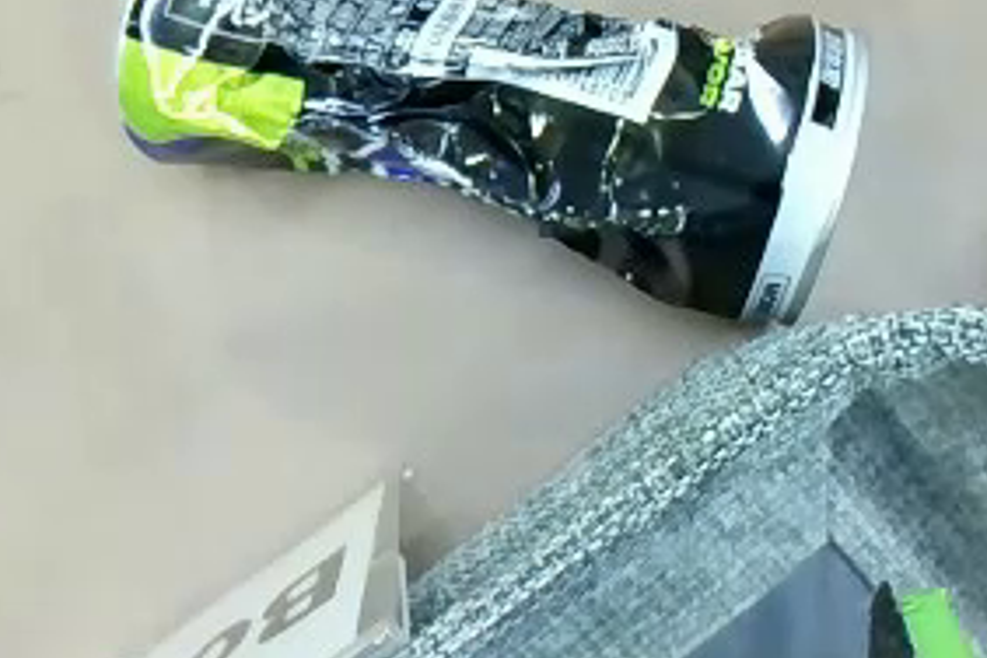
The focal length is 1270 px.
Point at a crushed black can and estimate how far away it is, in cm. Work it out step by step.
Pixel: (488, 103)
Edges: (124, 18), (846, 189)
Span in pixels = sqrt((846 - 124)**2 + (189 - 18)**2) = 742 px
Physical span ~ 12.4 cm
Distance = focal length * physical span / span in pixels = 1270 * 12.4 / 742 = 21.2 cm
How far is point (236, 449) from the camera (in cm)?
25.5
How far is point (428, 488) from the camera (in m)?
0.249
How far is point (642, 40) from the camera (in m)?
0.204
